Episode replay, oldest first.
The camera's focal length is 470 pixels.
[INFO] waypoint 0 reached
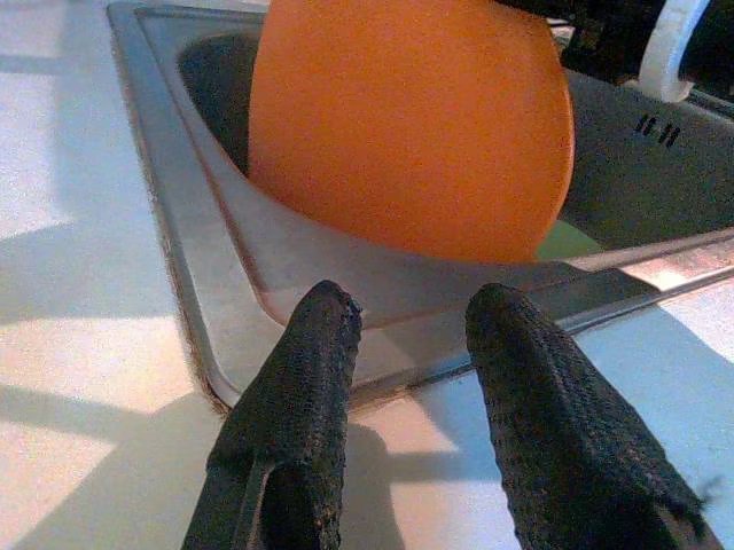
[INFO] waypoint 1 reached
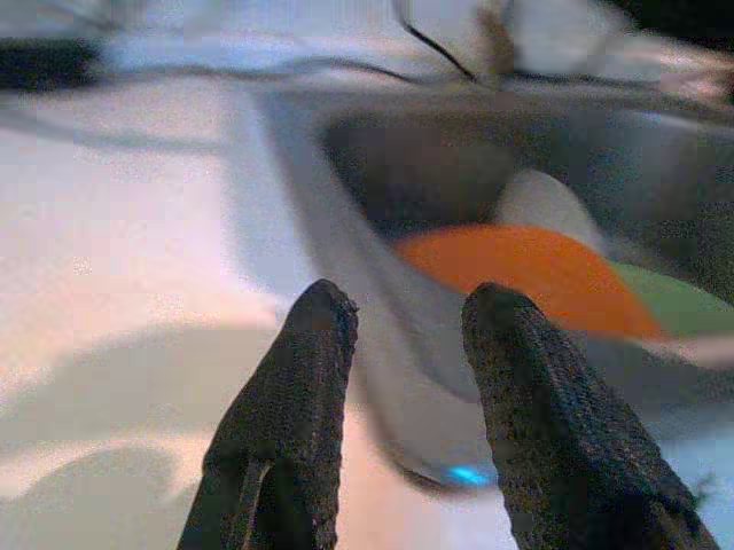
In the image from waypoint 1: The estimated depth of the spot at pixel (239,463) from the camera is 61 millimetres.
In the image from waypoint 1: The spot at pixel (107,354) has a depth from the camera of 164 millimetres.
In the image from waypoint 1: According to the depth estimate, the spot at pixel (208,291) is 198 millimetres from the camera.
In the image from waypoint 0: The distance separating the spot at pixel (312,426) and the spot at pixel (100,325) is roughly 100 millimetres.
